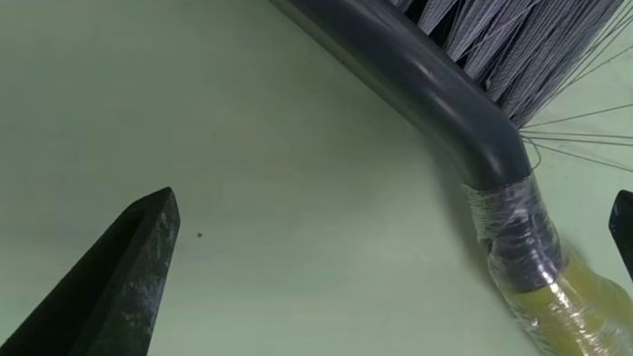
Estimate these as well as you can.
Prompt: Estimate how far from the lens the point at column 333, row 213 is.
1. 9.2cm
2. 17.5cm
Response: 2

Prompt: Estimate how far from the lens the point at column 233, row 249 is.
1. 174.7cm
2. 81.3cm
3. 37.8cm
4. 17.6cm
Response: 4

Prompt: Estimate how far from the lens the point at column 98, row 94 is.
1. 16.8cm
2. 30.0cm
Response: 1

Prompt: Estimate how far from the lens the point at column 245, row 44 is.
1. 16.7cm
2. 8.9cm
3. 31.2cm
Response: 1

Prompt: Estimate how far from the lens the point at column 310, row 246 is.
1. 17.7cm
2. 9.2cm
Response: 1

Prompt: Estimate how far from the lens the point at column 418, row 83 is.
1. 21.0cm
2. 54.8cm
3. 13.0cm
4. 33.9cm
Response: 3

